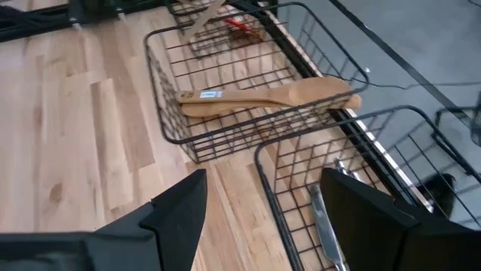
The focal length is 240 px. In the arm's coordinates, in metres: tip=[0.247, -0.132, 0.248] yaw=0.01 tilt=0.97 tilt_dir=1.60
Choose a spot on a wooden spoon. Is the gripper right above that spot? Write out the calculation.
Wooden spoon: at (262, 98)
Going straight down, the gripper lands at: (259, 260)
Offset right in the image ~ 0.011 m
Offset up in the image ~ 0.229 m
Image right, in the arm's axes = (cos(yaw), sin(yaw)) = (cos(0.01), sin(0.01)) = (1.000, 0.010)
Image up, in the arm's axes = (-sin(yaw), cos(yaw)) = (-0.010, 1.000)
Move = offset right * image right + offset up * image up = 0.011 * (1.000, 0.010) + 0.229 * (-0.010, 1.000) = (0.009, 0.229) m
Target = tip + move = (0.247, -0.132) + (0.009, 0.229) = (0.256, 0.097) m
Length of the move = sqrt(0.009**2 + 0.229**2) = 0.229 m
Lined up (within 0.02 m)? 0.229 >= 0.02, so no
